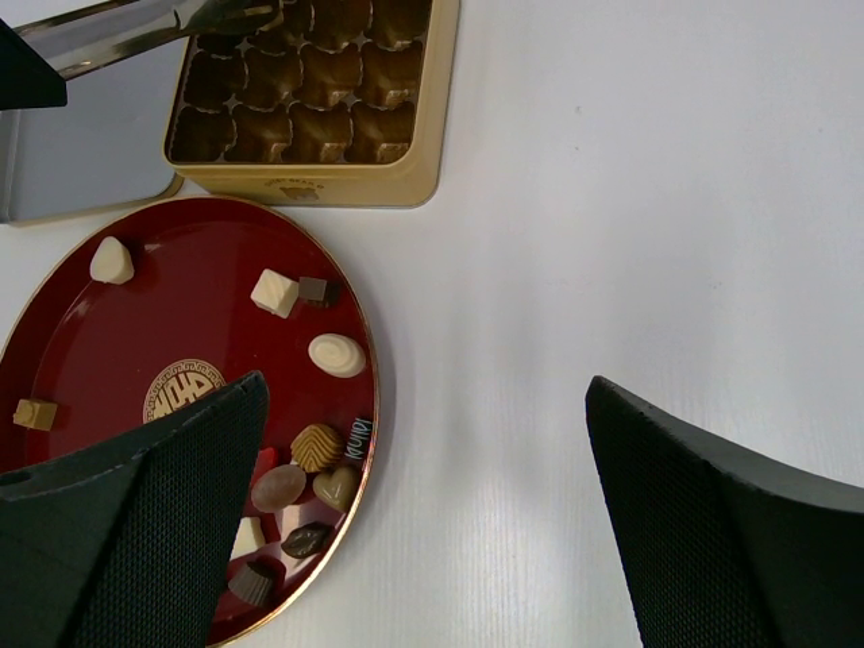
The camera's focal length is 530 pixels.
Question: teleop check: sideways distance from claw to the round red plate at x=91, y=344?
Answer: 26.0 cm left

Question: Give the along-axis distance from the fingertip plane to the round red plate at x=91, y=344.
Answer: 16.1 cm

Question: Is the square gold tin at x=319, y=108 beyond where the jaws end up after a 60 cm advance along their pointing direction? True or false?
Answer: false

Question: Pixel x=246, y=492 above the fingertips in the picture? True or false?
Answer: false

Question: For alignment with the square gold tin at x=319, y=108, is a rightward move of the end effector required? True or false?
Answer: false

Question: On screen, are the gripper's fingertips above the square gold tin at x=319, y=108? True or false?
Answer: false

